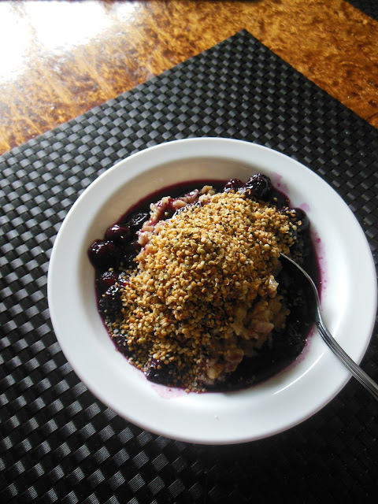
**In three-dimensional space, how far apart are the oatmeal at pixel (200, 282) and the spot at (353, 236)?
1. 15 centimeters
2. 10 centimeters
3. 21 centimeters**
2.

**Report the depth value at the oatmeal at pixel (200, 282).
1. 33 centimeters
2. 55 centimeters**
1.

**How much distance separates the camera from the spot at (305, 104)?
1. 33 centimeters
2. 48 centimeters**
2.

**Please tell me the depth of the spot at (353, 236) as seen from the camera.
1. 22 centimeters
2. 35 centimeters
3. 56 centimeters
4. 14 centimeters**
2.

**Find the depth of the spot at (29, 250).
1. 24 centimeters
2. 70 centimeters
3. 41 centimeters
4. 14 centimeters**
3.

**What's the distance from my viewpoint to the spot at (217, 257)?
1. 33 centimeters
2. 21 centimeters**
1.

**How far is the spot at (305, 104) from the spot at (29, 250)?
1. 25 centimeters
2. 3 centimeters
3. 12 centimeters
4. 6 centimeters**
1.

